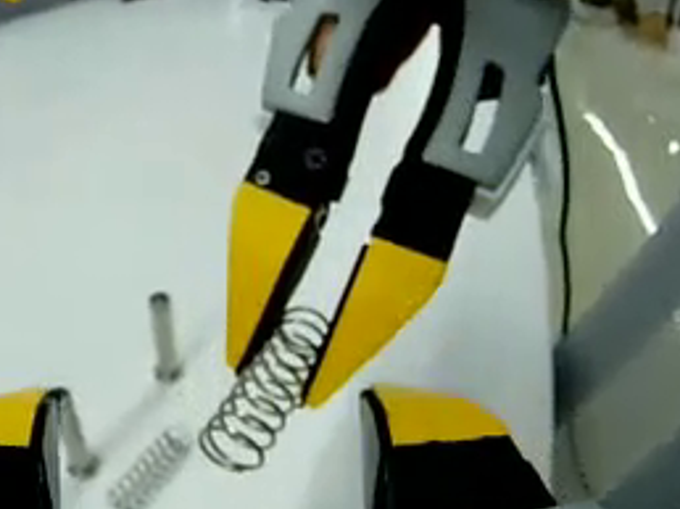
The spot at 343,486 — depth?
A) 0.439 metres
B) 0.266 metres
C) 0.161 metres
B
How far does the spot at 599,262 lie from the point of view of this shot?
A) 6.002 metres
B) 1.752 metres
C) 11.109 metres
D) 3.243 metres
B
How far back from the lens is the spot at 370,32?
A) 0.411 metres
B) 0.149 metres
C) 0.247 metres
B
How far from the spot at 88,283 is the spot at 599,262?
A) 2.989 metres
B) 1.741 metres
B
